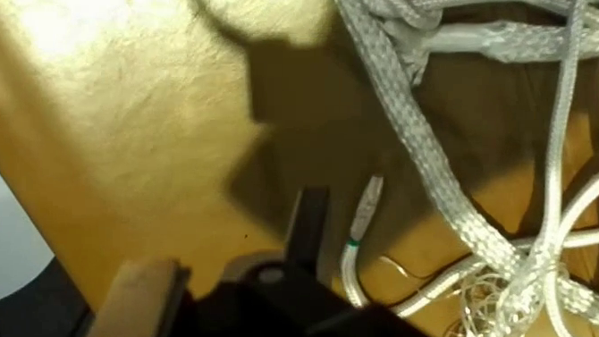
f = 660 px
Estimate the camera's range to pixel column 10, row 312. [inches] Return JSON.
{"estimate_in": 50.1}
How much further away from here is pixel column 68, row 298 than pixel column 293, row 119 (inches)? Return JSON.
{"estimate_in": 38.4}
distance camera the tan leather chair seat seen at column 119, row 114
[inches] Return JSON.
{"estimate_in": 10.7}
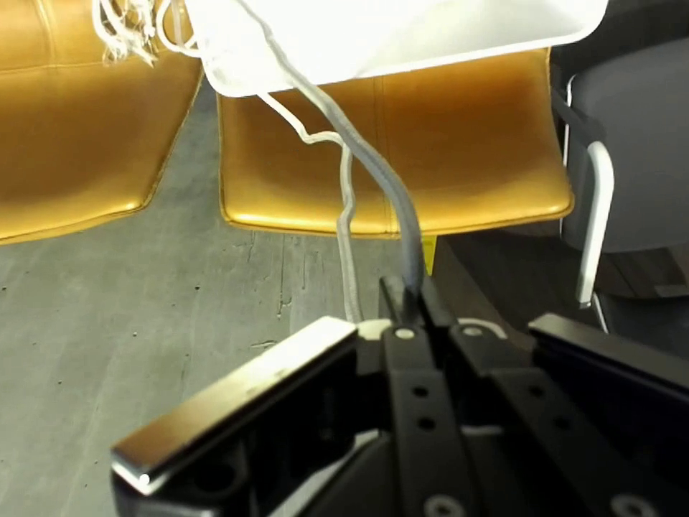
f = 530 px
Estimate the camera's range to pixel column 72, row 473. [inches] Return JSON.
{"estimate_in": 17.1}
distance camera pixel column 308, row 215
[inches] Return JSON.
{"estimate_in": 20.3}
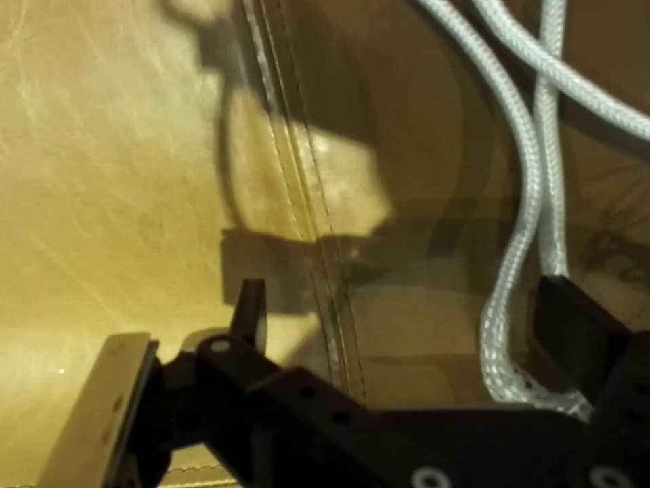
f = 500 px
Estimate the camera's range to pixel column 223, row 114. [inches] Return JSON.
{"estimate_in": 6.6}
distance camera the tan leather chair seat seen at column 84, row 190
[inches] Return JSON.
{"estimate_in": 7.2}
